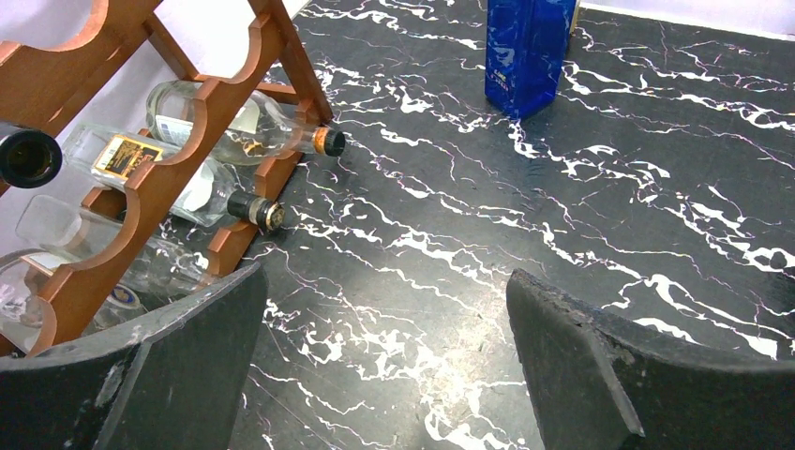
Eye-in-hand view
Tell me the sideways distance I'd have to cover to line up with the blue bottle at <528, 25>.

Right by 131 millimetres.

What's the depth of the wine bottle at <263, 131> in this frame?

505 millimetres.

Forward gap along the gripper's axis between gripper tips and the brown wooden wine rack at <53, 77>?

146 millimetres.

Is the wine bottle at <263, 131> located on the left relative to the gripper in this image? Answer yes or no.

Yes.

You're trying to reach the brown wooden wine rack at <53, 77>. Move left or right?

Left.

